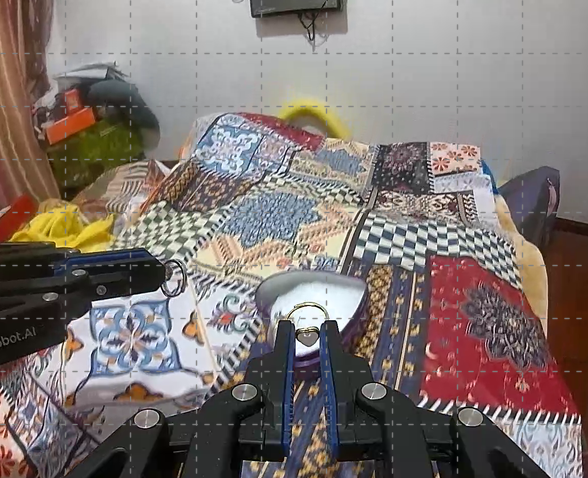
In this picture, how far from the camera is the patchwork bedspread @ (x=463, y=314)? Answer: Depth: 25.2 cm.
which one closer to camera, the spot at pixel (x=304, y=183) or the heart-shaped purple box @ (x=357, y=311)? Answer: Pretty sure it's the heart-shaped purple box @ (x=357, y=311).
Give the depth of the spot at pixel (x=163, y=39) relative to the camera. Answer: Estimated at 133.0 cm.
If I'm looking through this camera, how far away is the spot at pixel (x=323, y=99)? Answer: Its depth is about 134.6 cm.
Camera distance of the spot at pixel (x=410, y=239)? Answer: About 37.2 cm.
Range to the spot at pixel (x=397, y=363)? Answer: That's 22.4 cm.
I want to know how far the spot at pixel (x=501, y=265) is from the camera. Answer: The camera is 36.2 cm from the spot at pixel (x=501, y=265).
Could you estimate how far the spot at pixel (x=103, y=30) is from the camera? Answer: I'd estimate 132.8 cm.
